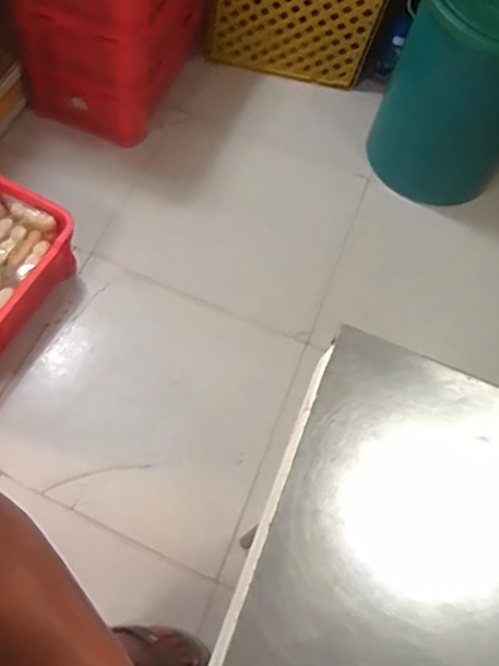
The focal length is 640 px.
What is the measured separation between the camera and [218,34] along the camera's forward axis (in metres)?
1.897

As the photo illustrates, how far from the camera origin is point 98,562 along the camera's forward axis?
4.245 feet

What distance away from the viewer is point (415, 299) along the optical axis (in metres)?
1.780

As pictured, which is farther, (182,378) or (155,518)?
(182,378)

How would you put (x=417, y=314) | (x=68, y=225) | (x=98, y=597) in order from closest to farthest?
(x=98, y=597) < (x=68, y=225) < (x=417, y=314)

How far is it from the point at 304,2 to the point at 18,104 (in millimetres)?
847

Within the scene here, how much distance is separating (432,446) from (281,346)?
0.773 m

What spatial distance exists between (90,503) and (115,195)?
89.2 centimetres

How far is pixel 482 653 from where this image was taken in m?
0.663

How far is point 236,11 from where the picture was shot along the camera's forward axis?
5.979 feet

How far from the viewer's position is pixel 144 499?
137.3cm

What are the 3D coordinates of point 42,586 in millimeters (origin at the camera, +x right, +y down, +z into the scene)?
(-116, 139, 349)

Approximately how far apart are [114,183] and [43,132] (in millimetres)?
249

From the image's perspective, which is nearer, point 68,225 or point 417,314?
point 68,225

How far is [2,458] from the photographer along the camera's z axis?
133.7 centimetres

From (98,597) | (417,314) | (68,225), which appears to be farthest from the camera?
(417,314)

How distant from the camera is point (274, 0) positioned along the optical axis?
1780 mm

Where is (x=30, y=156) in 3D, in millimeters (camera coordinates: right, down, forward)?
(-635, -509, 1751)

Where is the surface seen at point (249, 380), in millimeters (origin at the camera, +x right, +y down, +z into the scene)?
(-10, 105, 1494)

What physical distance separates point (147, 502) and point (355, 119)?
126.6 centimetres

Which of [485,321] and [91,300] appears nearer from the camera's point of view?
[91,300]

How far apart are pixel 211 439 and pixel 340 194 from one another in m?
0.815

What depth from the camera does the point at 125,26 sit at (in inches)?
57.76
